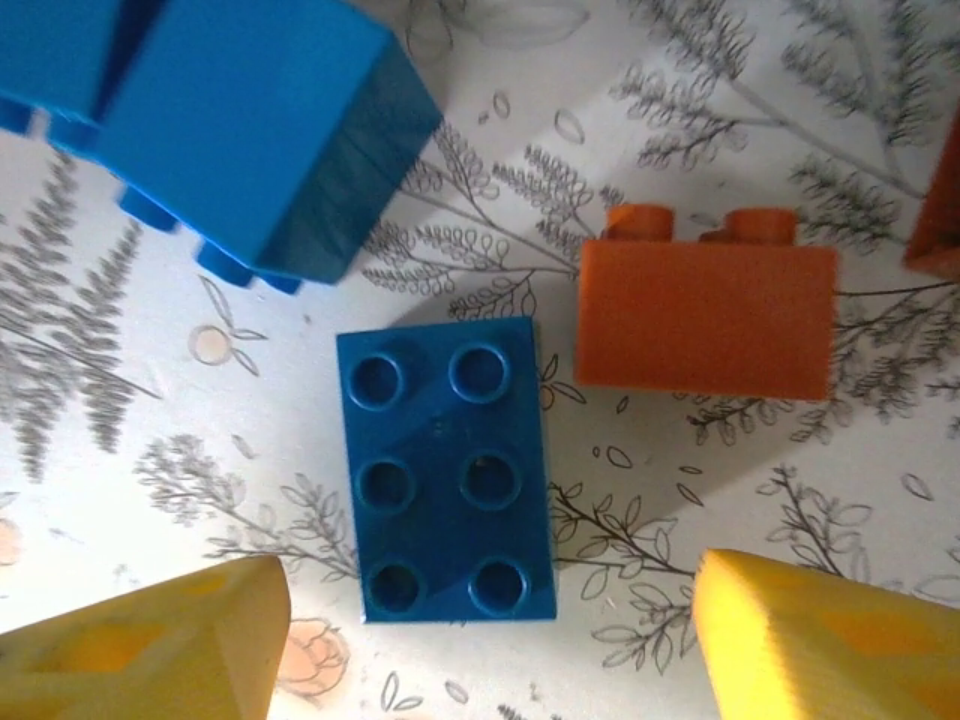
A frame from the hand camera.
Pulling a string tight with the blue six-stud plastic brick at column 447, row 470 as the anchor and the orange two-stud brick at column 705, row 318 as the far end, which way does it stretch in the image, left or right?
right
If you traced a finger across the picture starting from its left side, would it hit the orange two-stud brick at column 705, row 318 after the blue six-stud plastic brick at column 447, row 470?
yes
